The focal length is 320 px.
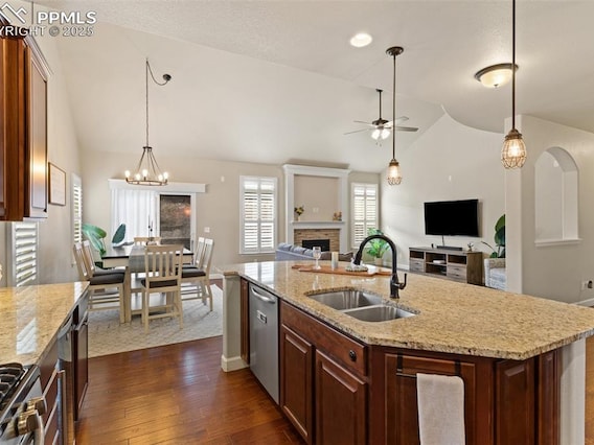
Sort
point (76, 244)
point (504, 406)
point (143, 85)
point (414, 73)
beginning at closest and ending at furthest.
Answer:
point (504, 406), point (414, 73), point (76, 244), point (143, 85)

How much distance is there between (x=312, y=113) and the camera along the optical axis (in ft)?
20.6

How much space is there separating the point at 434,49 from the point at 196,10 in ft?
6.11

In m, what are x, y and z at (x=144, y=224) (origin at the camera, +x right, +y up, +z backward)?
(-3.13, -0.03, -6.57)

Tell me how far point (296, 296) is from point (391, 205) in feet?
24.2

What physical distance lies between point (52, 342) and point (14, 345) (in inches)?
4.6

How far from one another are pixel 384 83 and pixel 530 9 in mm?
1346

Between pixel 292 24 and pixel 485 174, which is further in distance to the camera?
pixel 485 174

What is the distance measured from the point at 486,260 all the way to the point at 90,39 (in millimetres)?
6648

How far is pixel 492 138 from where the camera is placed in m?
6.15

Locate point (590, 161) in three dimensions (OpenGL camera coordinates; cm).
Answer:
(429, 89, -459)

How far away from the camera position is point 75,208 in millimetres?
5402

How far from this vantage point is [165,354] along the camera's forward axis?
322cm

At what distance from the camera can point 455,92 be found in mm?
3470

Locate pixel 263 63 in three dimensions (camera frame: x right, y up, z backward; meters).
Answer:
(-0.52, 2.46, -4.90)

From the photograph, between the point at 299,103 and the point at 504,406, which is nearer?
the point at 504,406

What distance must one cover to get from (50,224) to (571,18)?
216 inches

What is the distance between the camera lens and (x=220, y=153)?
6.98 meters

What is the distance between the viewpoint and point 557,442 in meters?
1.34

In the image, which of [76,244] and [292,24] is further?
[76,244]

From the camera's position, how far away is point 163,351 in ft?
10.8

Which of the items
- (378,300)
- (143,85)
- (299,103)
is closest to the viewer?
(378,300)

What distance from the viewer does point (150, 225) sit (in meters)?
6.61
